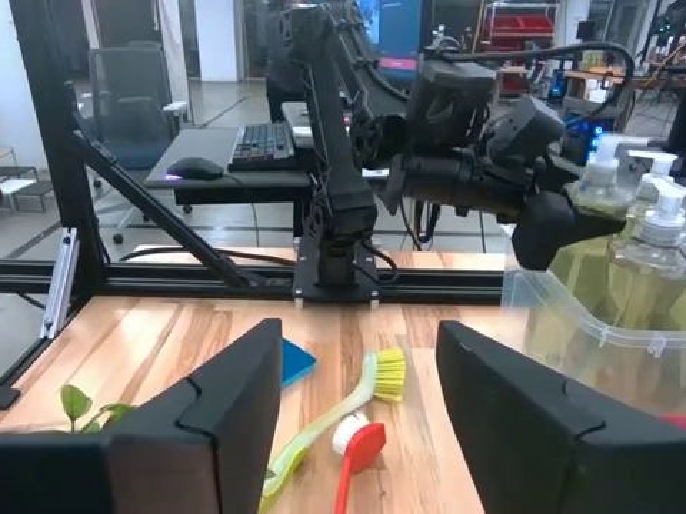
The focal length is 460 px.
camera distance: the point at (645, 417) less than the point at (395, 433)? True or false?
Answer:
true
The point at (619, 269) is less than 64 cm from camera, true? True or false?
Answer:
true
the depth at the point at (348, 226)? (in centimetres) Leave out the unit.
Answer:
63.4
